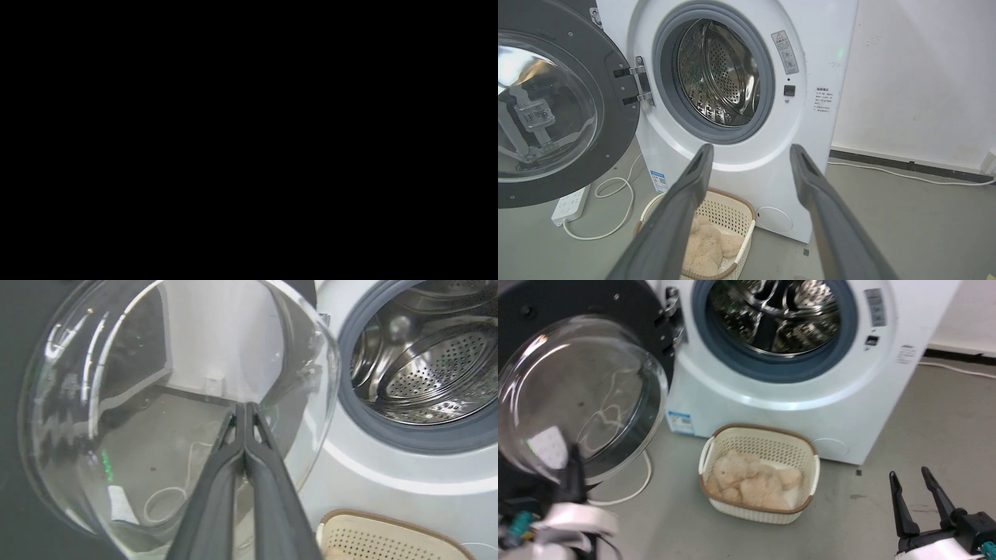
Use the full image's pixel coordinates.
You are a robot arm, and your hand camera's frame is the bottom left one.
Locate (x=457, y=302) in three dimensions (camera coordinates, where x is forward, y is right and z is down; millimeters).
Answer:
(586, 519, -290)

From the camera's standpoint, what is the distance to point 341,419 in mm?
490

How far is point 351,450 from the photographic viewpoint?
516 millimetres

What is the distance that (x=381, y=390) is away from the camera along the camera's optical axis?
777 mm

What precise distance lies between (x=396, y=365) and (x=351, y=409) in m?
0.38

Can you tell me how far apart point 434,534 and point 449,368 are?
442 millimetres

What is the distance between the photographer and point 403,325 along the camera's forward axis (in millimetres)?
675

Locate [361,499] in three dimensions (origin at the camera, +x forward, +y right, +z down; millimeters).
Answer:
(544, 234, 167)

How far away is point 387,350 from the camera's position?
719 millimetres

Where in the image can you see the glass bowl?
[170,371]

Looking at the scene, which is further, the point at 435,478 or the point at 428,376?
the point at 428,376

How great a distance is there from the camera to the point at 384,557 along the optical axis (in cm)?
56.5

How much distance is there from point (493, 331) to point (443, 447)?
40.8cm

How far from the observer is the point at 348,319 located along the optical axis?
1.311 ft

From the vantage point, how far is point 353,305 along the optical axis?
38.9cm

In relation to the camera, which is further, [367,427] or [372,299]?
[367,427]

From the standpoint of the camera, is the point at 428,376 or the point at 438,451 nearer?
the point at 438,451

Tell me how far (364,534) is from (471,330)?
580 millimetres
